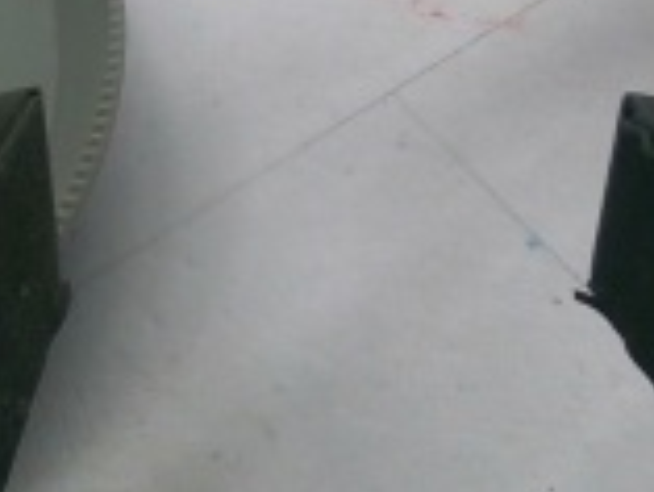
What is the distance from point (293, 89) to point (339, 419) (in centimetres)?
7.1

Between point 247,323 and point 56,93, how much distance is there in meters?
0.066

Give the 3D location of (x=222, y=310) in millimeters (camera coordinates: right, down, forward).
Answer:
(-19, 12, 162)

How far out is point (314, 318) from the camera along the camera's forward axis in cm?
16.2

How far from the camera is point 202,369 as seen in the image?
15.7 centimetres

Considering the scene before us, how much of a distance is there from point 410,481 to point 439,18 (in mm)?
100

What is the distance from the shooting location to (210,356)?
15.8 centimetres

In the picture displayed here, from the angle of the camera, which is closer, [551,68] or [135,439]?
[135,439]

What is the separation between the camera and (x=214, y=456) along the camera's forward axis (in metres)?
0.149

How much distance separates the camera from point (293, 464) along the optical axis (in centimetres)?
14.9

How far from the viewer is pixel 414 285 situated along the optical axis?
6.51 inches

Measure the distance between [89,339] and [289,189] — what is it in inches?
1.86

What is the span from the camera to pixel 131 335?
0.523ft

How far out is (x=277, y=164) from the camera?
178 mm

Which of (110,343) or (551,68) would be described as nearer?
(110,343)

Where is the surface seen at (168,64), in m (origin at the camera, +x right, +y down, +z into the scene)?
(-0.034, -0.038, 0.190)

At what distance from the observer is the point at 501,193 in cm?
17.5

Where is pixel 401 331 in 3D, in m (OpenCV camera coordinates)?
(0.013, 0.015, 0.161)

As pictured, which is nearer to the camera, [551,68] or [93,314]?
[93,314]

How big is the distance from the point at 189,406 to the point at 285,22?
8.8 cm

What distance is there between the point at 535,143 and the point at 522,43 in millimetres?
25
